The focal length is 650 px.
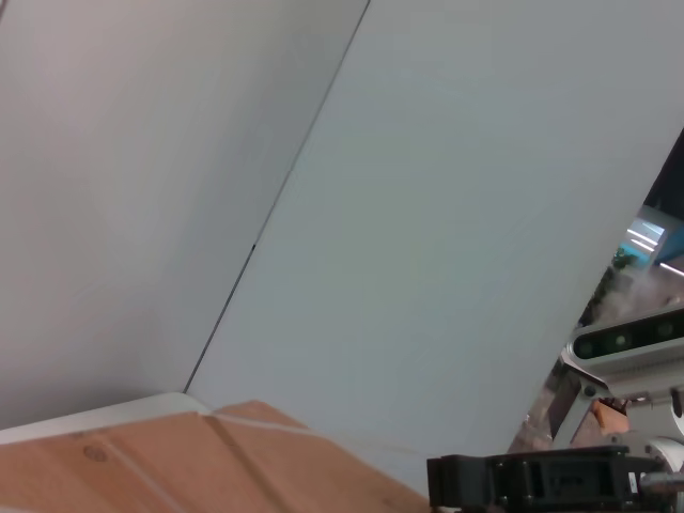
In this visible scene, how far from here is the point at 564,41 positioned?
0.717 meters

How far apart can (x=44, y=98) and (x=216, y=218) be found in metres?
0.272

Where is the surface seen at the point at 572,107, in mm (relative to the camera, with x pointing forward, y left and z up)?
(716, -259, 166)

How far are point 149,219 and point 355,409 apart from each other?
342 mm

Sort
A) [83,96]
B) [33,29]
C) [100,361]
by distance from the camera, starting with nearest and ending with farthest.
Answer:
[33,29] < [83,96] < [100,361]

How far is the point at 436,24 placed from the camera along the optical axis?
0.771 metres

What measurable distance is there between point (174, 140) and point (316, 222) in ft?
0.714

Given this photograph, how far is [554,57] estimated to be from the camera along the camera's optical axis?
0.721 meters

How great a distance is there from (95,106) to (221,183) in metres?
0.201

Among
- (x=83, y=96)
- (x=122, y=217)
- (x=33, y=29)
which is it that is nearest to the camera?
(x=33, y=29)

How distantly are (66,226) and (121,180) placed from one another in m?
0.070

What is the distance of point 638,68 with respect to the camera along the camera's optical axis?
691mm

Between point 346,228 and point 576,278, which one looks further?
point 346,228

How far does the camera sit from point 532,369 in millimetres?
737

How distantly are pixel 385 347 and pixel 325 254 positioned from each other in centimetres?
14.0

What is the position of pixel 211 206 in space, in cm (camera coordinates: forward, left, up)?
(78.7, 15.0, 6.4)

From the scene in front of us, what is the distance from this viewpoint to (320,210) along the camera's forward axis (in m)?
0.834

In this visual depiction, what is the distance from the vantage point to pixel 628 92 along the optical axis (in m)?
0.694

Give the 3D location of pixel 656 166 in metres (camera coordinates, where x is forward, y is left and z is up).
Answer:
(0.689, -0.337, 0.098)

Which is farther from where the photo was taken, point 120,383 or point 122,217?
point 120,383

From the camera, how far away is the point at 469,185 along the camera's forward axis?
75.9cm

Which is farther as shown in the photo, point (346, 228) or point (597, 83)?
point (346, 228)

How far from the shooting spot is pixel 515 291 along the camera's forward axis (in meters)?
0.742
